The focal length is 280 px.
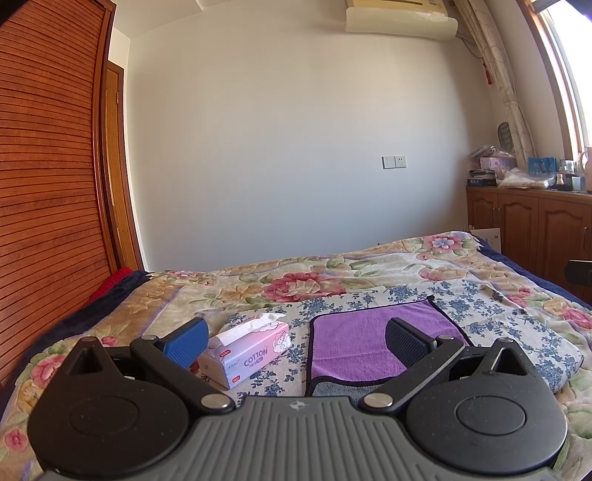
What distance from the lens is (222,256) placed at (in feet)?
6.236

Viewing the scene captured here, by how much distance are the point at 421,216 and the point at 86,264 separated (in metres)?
1.961

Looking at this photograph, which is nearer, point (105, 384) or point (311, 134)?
point (105, 384)

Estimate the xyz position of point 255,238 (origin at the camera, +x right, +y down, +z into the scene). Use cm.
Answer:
(-29.1, -11.8, 187.0)

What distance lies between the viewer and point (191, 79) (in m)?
1.584

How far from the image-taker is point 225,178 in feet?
5.812

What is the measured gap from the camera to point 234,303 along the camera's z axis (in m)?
0.808

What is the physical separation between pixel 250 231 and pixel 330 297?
4.101ft

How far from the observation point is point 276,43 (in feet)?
5.004

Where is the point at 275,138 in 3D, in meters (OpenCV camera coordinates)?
(-0.150, -0.776, 1.709)

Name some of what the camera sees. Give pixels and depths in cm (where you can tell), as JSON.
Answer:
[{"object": "pink tissue box", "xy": [248, 352], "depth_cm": 41.3}, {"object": "floral blanket", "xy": [296, 281], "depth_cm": 94.0}, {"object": "wooden wardrobe", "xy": [48, 167]}]

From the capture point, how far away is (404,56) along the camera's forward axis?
1.527 m

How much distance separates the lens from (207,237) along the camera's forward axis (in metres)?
1.869

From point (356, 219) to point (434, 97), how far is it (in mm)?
1130

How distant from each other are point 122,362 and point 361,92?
199.4 cm

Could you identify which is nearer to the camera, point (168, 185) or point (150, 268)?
point (168, 185)

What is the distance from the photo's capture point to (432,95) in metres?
1.598

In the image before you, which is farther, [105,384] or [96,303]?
[96,303]
